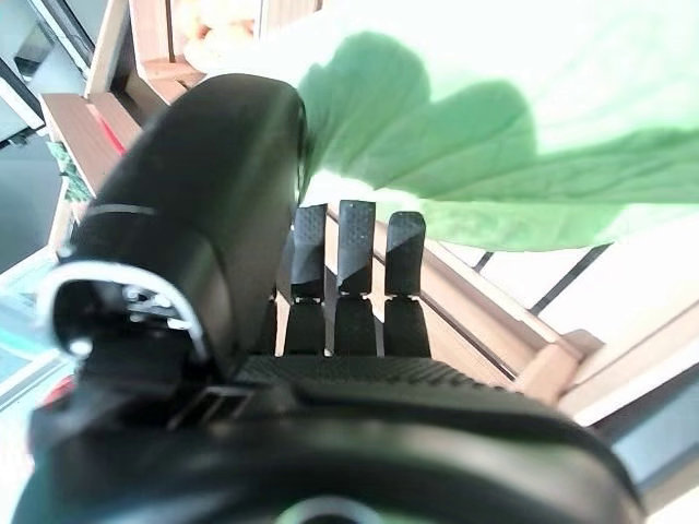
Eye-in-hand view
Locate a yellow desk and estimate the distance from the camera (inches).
Not in view
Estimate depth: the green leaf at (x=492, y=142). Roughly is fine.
5 in
